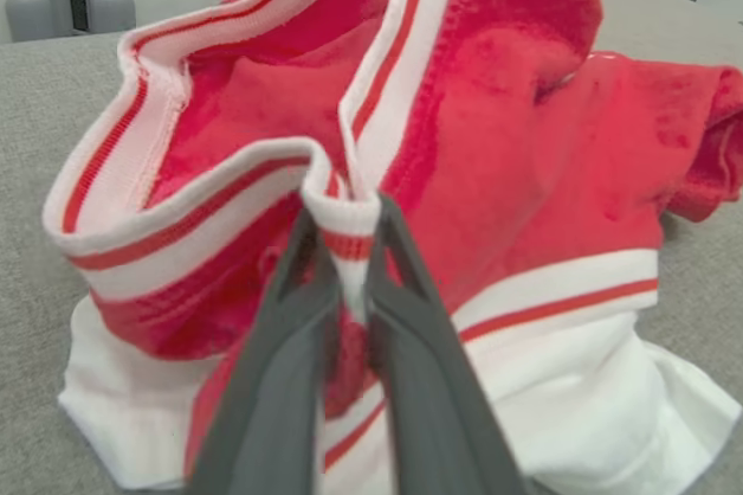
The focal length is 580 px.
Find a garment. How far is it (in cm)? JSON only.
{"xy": [392, 72], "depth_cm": 12.4}
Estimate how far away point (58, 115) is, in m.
0.22
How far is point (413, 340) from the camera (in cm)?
7.1
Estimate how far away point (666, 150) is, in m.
0.19
